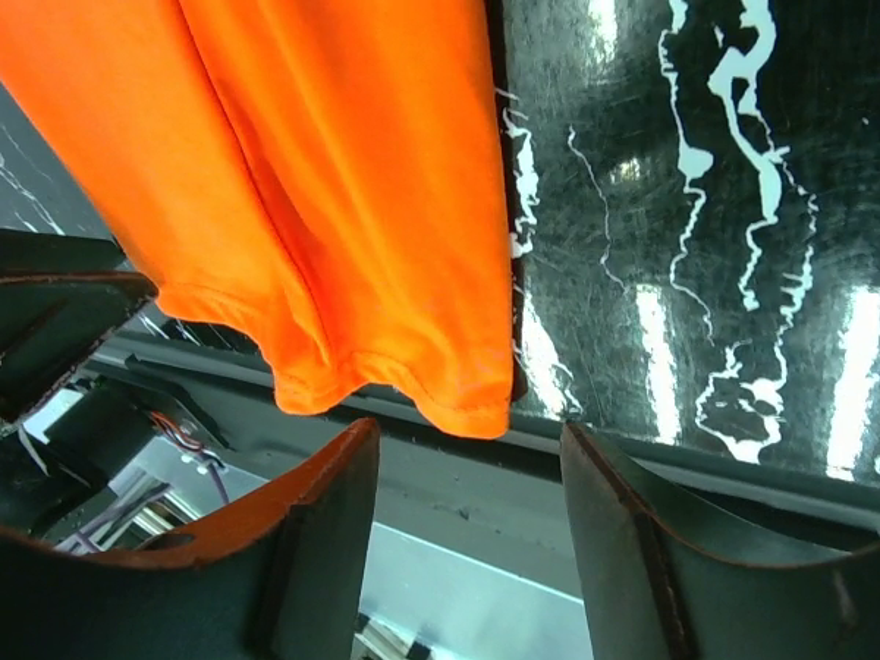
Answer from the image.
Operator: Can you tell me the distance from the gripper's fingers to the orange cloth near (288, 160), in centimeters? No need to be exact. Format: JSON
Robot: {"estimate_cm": 10}
